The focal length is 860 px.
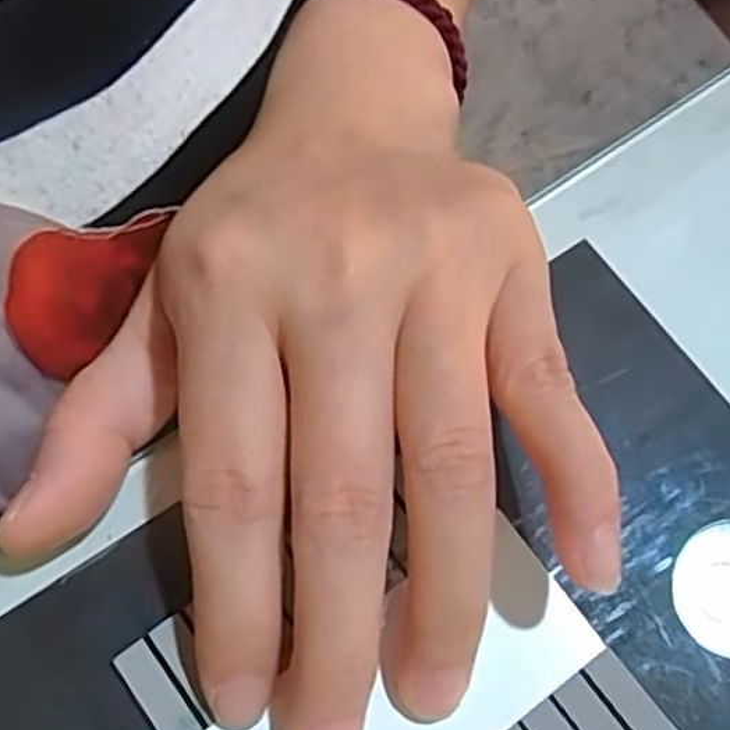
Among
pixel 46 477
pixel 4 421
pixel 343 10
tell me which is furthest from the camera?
pixel 343 10

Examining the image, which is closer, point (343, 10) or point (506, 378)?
point (506, 378)

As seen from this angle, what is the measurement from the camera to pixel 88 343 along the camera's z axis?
0.192 meters

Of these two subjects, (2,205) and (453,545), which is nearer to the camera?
(453,545)

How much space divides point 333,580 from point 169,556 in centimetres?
4.8

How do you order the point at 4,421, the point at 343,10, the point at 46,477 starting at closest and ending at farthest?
the point at 46,477, the point at 4,421, the point at 343,10

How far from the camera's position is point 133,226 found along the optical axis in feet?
0.610

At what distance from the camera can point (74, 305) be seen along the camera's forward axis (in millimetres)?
187

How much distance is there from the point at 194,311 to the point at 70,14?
7.0 cm

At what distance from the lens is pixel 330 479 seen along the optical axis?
145 millimetres

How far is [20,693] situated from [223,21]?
0.146 metres

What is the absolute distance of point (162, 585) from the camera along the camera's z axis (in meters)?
0.175

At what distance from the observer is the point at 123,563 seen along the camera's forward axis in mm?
177

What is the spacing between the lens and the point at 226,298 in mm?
154

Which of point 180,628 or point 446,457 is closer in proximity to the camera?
point 446,457

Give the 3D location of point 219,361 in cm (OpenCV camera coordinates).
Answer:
(-2.5, 0.0, 15.3)

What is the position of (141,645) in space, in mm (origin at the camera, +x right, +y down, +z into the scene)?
(-44, 55, 167)

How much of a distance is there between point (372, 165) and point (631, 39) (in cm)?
124.1

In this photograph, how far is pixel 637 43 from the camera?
127.1cm

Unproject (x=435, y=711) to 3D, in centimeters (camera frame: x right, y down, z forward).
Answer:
(1.3, 6.5, 15.7)

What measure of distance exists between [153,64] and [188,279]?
5.0cm

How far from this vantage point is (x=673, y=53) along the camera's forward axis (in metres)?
1.249
